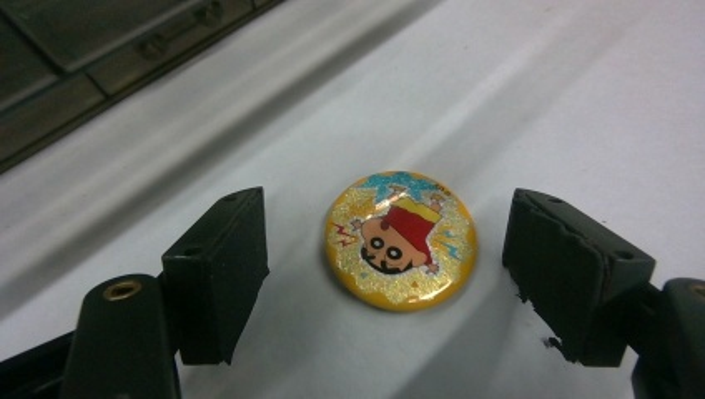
For my lab report, what is the width of the round badge? (in inches) Reply in plain English. -> The round badge has a width of 1.7 inches.
Give me the depth of the round badge. (in inches) Reply in plain English. -> From the lens, the round badge is about 4.1 inches away.
